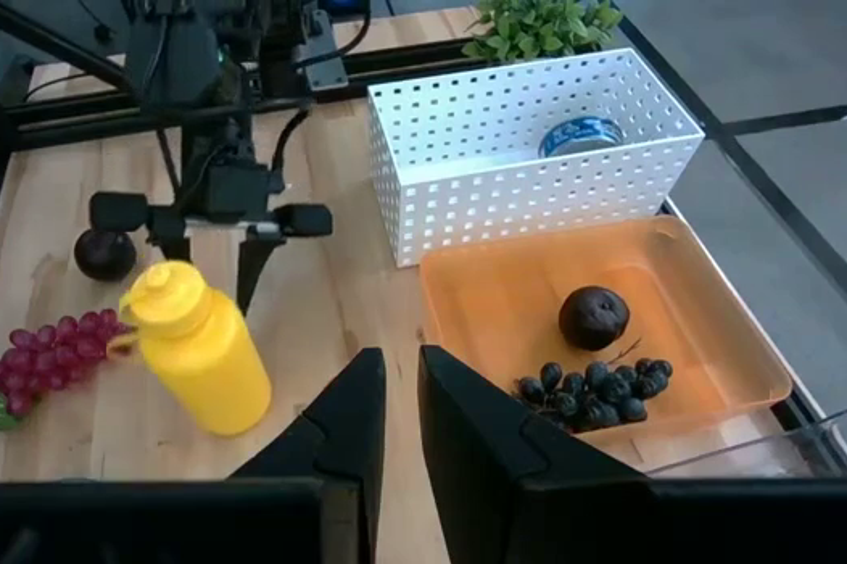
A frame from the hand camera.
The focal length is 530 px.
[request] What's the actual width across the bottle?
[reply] 7.0 cm.
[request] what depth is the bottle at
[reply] 34.3 cm.
